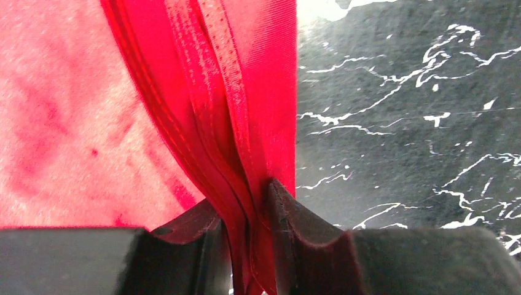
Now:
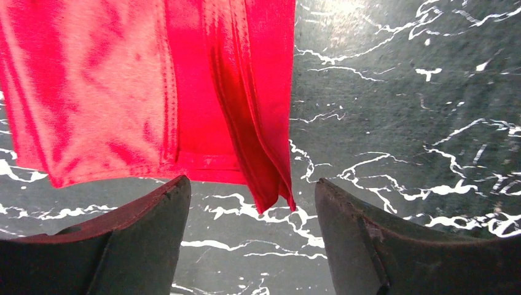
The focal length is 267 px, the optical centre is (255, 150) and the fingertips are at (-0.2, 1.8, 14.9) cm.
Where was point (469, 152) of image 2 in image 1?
[476, 187]
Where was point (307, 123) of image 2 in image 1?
[311, 189]
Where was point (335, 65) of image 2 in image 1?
[338, 125]
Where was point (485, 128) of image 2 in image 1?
[492, 162]
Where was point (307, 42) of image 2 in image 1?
[305, 104]
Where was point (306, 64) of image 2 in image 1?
[306, 128]
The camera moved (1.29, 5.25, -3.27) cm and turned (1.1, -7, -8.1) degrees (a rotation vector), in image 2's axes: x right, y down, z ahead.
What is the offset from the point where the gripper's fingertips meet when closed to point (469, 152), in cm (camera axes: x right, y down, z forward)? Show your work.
Match in image 1: (476, 187)
Lens distortion: small
With the camera's turn undone = (476, 187) rotated by (-1.1, 7, 8.1) degrees = (529, 234)
Shift in y = 234 - 152 = 82 px
Pixels from centre = 234 - 150 = 84 px
Depth = (focal length · move down - pixels from centre · move ahead) / shift = (267 · 5.25 - 84 · (-3.27)) / 82 = (1401.75 - (-274.68)) / 82 = 1676.43 / 82 = 20.4 cm
Right of the camera ≈ 16.6 cm
Down from the camera ≈ 0.2 cm
From the fingertips = (right, down, depth) - fingertips = (16.6, 0.2, 20.4) - (-0.2, 1.8, 14.9) = (16.8, -1.6, 5.5) cm
Would closing now pinch that exact spot? no
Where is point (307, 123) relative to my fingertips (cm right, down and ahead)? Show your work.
Match in image 1: (311, 189)
Lens distortion: small
With the camera's turn undone = (311, 189) rotated by (-1.1, 7, 8.1) degrees = (340, 206)
Shift in y = 206 - 123 = 83 px
Pixels from centre = 206 - 150 = 56 px
Depth = (focal length · move down - pixels from centre · move ahead) / shift = (267 · 5.25 - 56 · (-3.27)) / 83 = (1401.75 - (-183.12)) / 83 = 1584.87 / 83 = 19.1 cm
Right of the camera = (x - centre x) · depth / focal length = (307 - 255) · 19.1 / 267 = 3.7 cm
Down from the camera = (y - centre y) · depth / focal length = (123 - 150) · 19.1 / 267 = -1.9 cm
From the fingertips = (right, down, depth) - fingertips = (3.7, -1.9, 19.1) - (-0.2, 1.8, 14.9) = (3.9, -3.7, 4.2) cm
Would closing now pinch that exact spot? no
